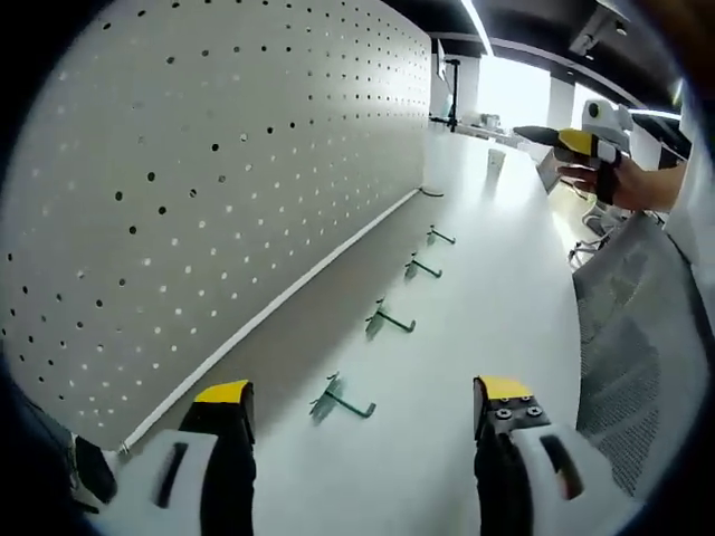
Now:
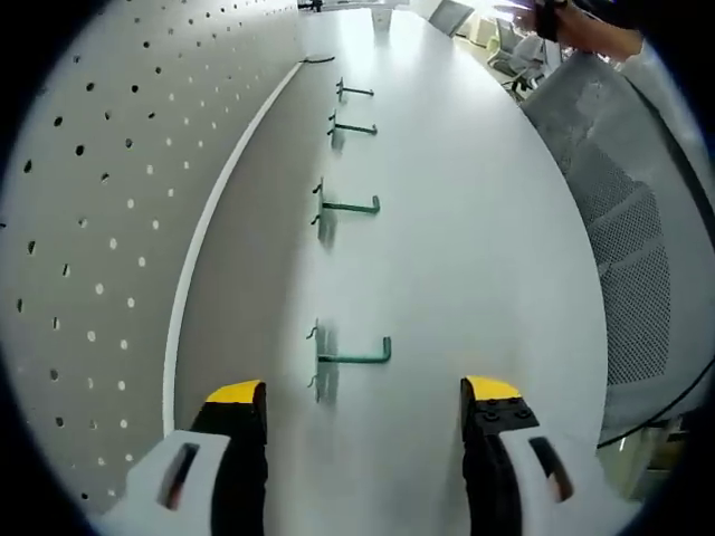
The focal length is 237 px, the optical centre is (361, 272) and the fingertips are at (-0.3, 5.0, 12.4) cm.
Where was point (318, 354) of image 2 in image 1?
[327, 389]
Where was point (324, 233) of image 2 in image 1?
[371, 330]
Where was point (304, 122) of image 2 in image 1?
[393, 249]
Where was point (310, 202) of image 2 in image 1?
[371, 306]
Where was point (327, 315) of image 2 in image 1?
[345, 375]
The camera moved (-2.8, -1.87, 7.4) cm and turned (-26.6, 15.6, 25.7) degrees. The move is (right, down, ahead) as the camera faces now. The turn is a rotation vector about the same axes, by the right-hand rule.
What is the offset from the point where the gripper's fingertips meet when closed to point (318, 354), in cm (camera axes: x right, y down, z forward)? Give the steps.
Match in image 1: (327, 389)
Lens distortion: too large to triangulate
Depth by eye ≈ 12.7 cm
Right of the camera ≈ -2.4 cm
Down from the camera ≈ 4.6 cm
From the fingertips = (right, down, depth) − fingertips = (-2.4, 4.6, 12.7) − (-0.3, 5.0, 12.4) = (-2.1, -0.4, 0.3) cm
Between the fingers? maybe
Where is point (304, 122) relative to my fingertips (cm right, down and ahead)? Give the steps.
Match in image 1: (393, 249)
Lens distortion: too large to triangulate
Depth by eye ≈ 20.6 cm
Right of the camera ≈ -5.9 cm
Down from the camera ≈ -15.7 cm
From the fingertips = (right, down, depth) − fingertips = (-5.9, -15.7, 20.6) − (-0.3, 5.0, 12.4) = (-5.6, -20.7, 8.2) cm
Between the fingers? no
